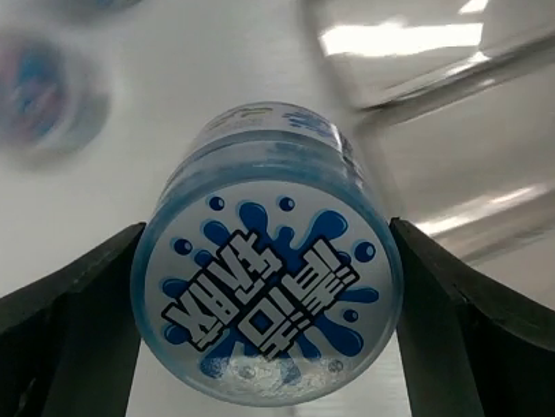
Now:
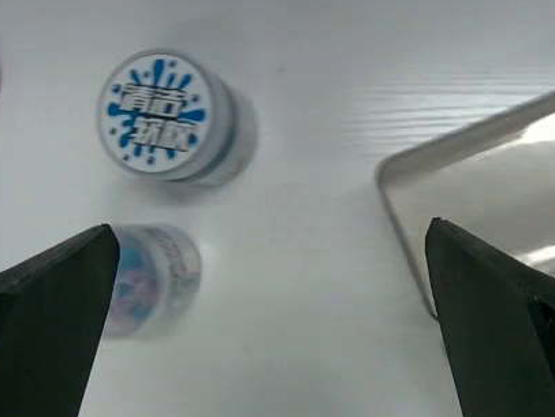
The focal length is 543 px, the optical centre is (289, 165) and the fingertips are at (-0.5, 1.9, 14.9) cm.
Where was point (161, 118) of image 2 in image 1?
out of view
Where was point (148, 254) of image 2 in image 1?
[53, 66]
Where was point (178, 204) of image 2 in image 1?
[83, 26]
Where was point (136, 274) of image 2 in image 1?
[39, 88]
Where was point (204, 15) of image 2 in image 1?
out of view
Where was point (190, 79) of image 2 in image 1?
out of view
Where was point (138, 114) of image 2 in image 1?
out of view
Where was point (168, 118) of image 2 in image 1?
out of view
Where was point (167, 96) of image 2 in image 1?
out of view
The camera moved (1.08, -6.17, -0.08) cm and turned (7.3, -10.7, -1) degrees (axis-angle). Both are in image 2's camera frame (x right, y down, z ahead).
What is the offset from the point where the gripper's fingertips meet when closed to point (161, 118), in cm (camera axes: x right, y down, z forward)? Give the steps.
Match in image 1: out of view, so can't triangulate
Depth by eye ≈ 25.9 cm
Right of the camera = (x - centre x) * depth / focal length = (161 - 289) * 25.9 / 543 = -6.1 cm
Down from the camera = (y - centre y) * depth / focal length = (118 - 165) * 25.9 / 543 = -2.2 cm
Offset = (right, down, depth) - fingertips = (-6.1, -2.2, 25.9) - (-0.5, 1.9, 14.9) = (-5.6, -4.1, 11.0) cm
Between the fingers? no
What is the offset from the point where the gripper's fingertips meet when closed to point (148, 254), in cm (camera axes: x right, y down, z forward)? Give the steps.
Match in image 1: (53, 66)
Lens distortion: small
Without the rotation = (53, 66) rotated by (-7.3, 10.7, 1) degrees = (169, 137)
Shift in y = 137 - 254 = -117 px
Pixels from centre = 137 - 165 = -28 px
Depth = (focal length * move down - pixels from centre * move ahead) / shift = (543 * (-6.17) - (-28) * (-0.08)) / (-117) = (-3350.31 - 2.24) / (-117) = -3352.55 / (-117) = 28.7 cm
Right of the camera = (x - centre x) * depth / focal length = (148 - 289) * 28.7 / 543 = -7.5 cm
Down from the camera = (y - centre y) * depth / focal length = (254 - 165) * 28.7 / 543 = 4.7 cm
Offset = (right, down, depth) - fingertips = (-7.5, 4.7, 28.7) - (-0.5, 1.9, 14.9) = (-7.0, 2.8, 13.8) cm
Between the fingers? no
